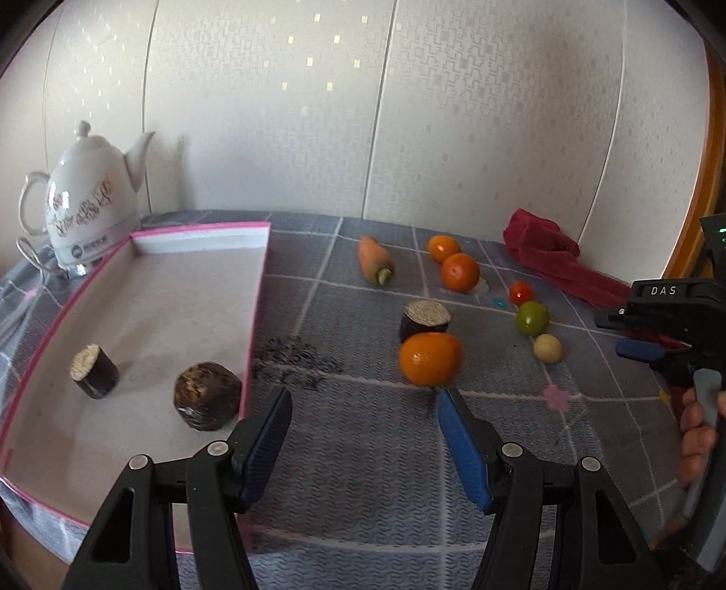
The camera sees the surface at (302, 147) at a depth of 0.37m.
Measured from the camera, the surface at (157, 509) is 0.04m away.
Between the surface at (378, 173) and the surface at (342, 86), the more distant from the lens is the surface at (378, 173).
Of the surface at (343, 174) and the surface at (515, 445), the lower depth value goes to the surface at (515, 445).
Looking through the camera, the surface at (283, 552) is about 0.09m away.
